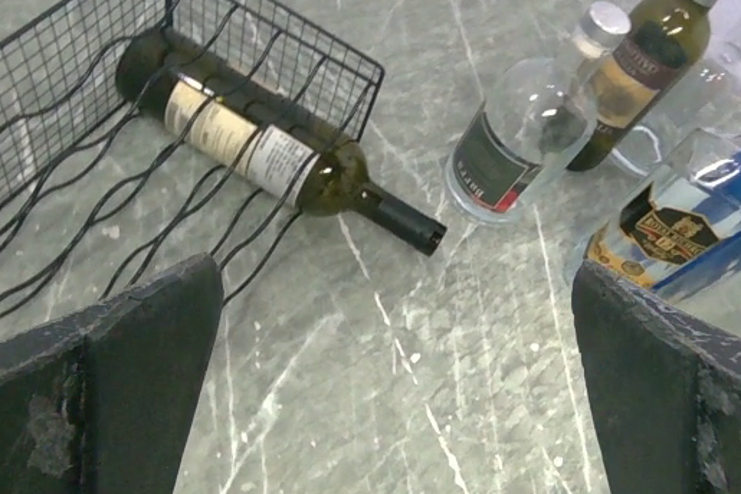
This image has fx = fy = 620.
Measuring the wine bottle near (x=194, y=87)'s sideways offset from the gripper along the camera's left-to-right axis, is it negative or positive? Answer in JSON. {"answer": "negative"}
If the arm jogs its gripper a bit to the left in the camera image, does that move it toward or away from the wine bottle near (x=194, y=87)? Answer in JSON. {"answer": "toward"}
